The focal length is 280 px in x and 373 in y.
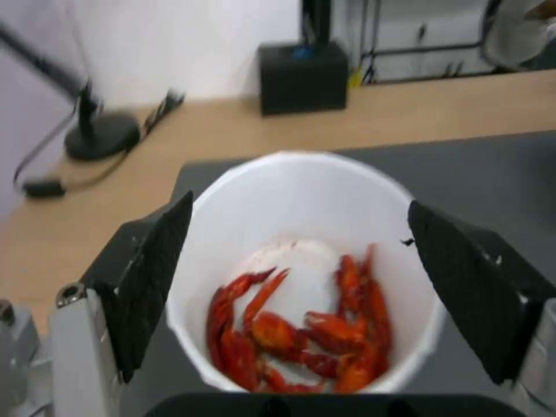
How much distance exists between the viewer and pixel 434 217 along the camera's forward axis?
10.5 centimetres

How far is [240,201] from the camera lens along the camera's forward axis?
33.2cm

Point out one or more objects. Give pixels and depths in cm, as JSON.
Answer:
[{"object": "bowl", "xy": [301, 197], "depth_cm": 34.9}]

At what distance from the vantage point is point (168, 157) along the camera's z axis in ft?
1.856

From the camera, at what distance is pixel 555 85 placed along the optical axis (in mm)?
708

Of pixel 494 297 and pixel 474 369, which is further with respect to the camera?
pixel 474 369

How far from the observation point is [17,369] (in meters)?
0.070

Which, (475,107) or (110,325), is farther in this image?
(475,107)

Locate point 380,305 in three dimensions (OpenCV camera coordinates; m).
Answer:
(0.103, 0.071, 0.279)

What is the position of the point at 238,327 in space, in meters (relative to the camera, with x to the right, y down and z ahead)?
(-0.039, 0.091, 0.293)

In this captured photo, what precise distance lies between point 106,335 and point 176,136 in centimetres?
59.8

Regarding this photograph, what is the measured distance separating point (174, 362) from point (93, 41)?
2.207ft

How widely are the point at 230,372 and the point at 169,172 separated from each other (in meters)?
0.359

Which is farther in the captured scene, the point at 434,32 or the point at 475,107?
the point at 434,32

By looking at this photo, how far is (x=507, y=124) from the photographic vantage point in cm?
58.4

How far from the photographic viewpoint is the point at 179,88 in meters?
0.742

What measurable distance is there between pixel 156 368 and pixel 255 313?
0.107 metres

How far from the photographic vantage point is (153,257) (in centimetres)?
9.6
